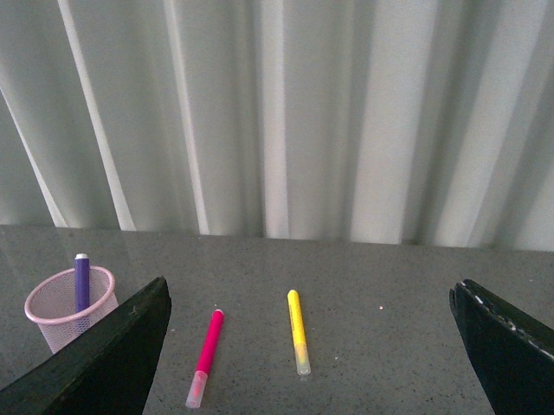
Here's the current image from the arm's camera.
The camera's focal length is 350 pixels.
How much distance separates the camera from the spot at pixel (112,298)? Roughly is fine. 383 mm
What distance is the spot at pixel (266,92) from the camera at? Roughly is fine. 536 mm
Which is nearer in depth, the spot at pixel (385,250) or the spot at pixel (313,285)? the spot at pixel (313,285)
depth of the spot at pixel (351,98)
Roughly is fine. 546 mm
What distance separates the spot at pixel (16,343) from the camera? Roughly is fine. 445 mm
